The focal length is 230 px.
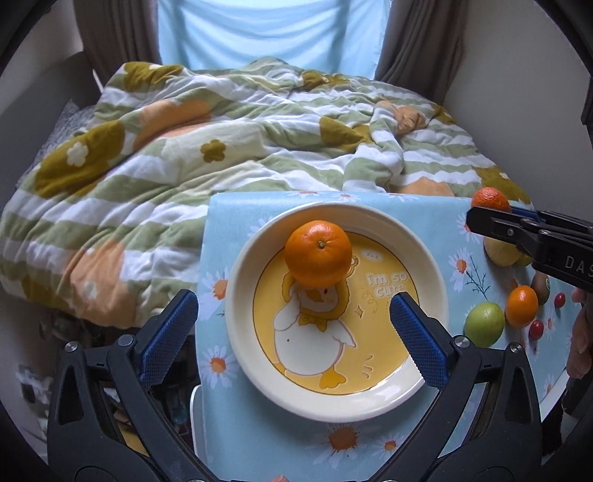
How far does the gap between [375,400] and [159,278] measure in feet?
1.303

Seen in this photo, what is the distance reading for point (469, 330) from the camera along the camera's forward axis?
0.171 metres

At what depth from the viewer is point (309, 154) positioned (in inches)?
23.51

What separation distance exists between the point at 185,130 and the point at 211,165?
15.1 cm

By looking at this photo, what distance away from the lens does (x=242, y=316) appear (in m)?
0.170

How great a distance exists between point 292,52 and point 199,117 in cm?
84.3

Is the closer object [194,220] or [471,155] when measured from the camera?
[194,220]

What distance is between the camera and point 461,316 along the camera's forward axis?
198 millimetres

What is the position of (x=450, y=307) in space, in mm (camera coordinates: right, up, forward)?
(177, -92, 204)

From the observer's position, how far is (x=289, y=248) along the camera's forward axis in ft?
0.605

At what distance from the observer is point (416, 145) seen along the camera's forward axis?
70.1 centimetres

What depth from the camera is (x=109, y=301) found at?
13.55 inches

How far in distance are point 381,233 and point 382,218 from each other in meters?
0.017

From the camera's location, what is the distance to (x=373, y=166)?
47.0 centimetres

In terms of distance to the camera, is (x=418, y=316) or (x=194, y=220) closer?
(x=418, y=316)

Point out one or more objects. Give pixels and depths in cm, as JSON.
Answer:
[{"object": "duck plate", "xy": [426, 260], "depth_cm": 19.9}]

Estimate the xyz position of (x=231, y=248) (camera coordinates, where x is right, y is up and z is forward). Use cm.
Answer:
(-6.5, -2.2, 22.8)

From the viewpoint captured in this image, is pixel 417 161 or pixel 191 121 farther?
pixel 417 161
